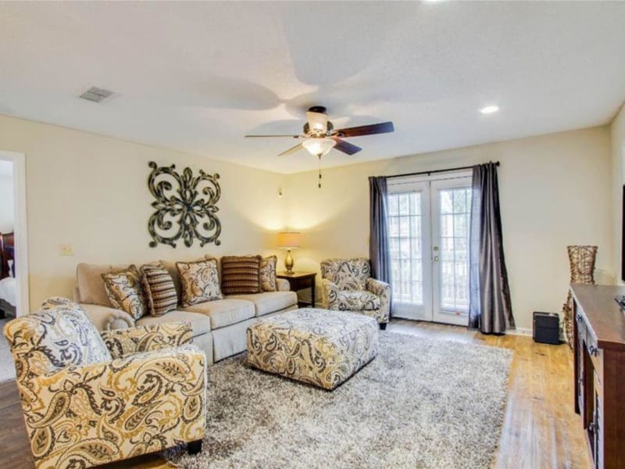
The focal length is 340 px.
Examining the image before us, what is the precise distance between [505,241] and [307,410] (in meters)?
3.24

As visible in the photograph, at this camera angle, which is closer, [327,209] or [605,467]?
[605,467]

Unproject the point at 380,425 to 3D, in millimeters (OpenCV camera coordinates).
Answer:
(451, 1276, 2297)

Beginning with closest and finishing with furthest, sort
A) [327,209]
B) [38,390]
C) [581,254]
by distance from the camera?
[38,390] → [581,254] → [327,209]

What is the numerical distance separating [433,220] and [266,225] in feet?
8.86

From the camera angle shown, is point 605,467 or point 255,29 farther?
point 255,29

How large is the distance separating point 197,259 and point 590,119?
4.74 metres

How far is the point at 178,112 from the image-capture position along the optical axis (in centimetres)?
307

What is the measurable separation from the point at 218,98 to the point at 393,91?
1.38 m

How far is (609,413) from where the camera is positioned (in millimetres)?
1304

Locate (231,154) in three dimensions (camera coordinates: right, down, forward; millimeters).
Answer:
(-1095, -1084, 4656)

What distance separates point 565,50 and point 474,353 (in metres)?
2.78

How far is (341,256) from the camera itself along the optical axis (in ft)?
18.6

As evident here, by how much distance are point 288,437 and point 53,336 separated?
1482 mm

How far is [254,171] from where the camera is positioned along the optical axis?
560cm

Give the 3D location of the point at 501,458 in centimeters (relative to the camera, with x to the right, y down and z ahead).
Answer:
(108, 128, 197)

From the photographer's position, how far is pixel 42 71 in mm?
2264

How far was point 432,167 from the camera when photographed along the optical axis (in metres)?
4.78

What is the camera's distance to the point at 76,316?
81.7 inches

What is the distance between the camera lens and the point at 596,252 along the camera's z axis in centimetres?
361

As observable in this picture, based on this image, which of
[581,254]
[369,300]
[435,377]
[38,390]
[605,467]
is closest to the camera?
[605,467]

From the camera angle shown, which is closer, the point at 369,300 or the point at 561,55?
the point at 561,55

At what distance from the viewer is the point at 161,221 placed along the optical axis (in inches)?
167
